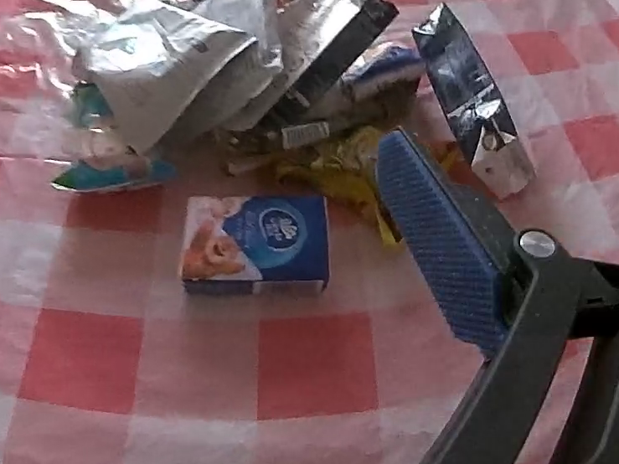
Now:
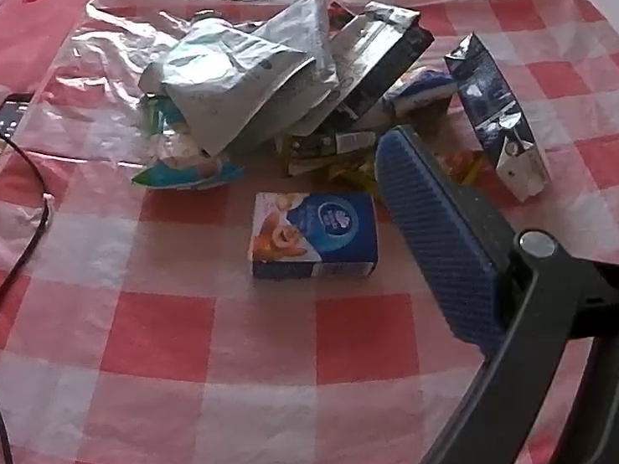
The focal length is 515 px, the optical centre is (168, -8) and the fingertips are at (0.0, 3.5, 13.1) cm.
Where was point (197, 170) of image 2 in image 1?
[124, 170]
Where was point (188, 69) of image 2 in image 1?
[118, 53]
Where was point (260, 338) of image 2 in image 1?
[194, 365]
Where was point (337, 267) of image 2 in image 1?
[282, 285]
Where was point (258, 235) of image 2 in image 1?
[189, 248]
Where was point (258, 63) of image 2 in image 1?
[192, 45]
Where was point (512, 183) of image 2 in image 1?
[490, 180]
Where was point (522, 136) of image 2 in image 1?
[501, 127]
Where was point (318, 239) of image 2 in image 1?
[259, 253]
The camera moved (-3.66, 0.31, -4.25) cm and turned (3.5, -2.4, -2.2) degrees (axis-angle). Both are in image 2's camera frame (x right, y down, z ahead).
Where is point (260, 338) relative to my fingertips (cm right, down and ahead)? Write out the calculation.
Match in image 1: (194, 365)
Lens distortion: too large to triangulate
Depth ≈ 22.7 cm
Right of the camera ≈ 4.9 cm
Down from the camera ≈ 18.6 cm
Offset = (right, down, depth) - fingertips = (4.9, 18.6, 22.7) - (0.0, 3.5, 13.1) = (4.9, 15.1, 9.6) cm
Between the fingers? no
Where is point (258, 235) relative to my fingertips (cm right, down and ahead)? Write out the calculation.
Match in image 1: (189, 248)
Lens distortion: too large to triangulate
Depth ≈ 26.6 cm
Right of the camera ≈ 5.1 cm
Down from the camera ≈ 13.8 cm
Offset = (right, down, depth) - fingertips = (5.1, 13.8, 26.6) - (0.0, 3.5, 13.1) = (5.1, 10.3, 13.5) cm
Between the fingers? no
